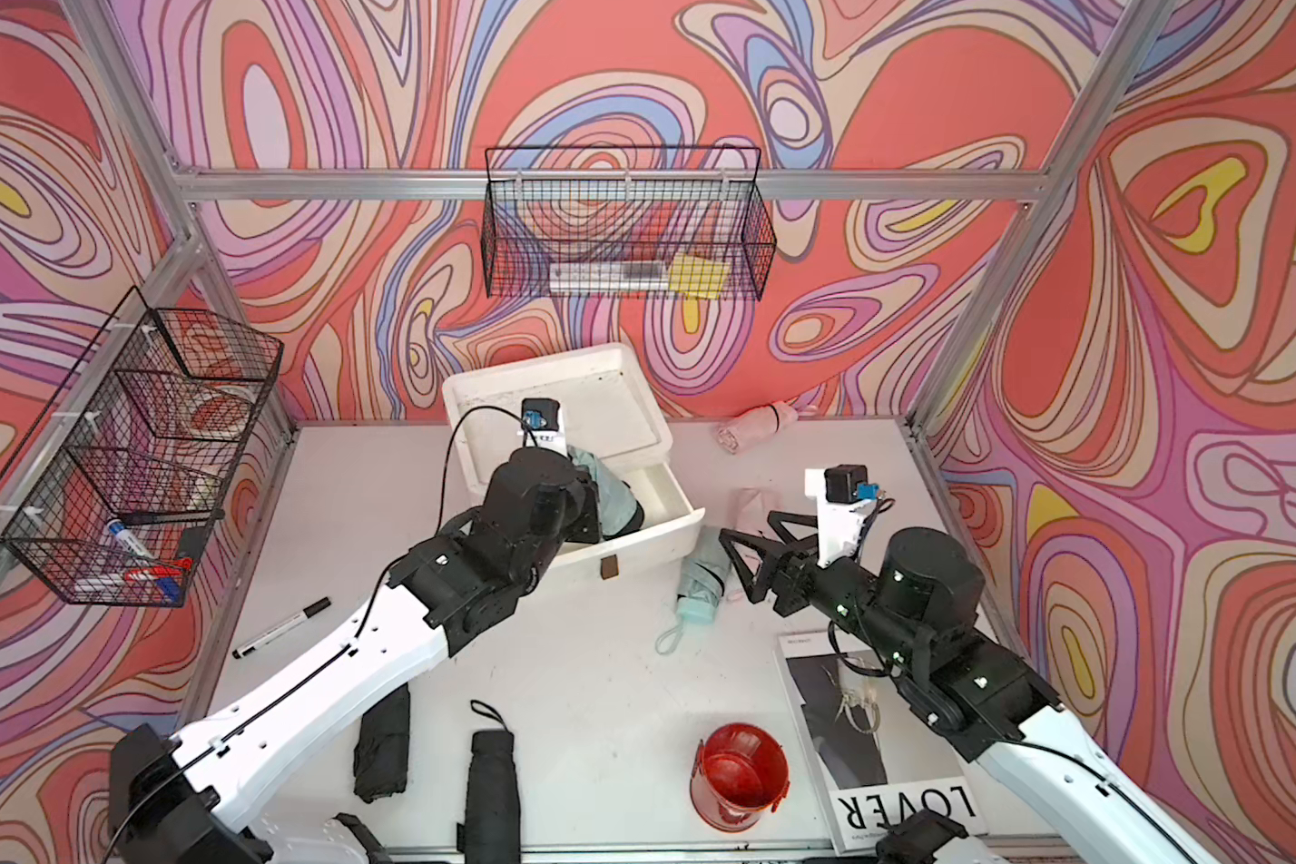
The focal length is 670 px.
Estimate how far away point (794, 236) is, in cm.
99.4
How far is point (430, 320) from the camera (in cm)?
110.7
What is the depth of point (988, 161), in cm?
91.1
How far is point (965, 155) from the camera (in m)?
0.906
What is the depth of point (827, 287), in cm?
106.9
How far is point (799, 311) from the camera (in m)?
1.099
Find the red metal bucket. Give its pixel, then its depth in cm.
(741, 772), 82.4 cm
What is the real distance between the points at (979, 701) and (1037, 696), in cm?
4.5
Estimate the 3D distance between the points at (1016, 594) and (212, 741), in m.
1.087
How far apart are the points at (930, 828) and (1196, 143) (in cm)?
77.8
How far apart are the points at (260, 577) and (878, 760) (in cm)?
92.1
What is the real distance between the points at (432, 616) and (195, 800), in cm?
17.8
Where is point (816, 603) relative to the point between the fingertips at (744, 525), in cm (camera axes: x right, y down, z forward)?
4.5, 6.8, -8.5
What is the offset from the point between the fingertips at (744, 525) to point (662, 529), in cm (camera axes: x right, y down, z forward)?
-7.3, 1.1, 10.7
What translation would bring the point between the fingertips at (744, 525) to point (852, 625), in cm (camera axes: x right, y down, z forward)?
7.2, 8.5, -10.1
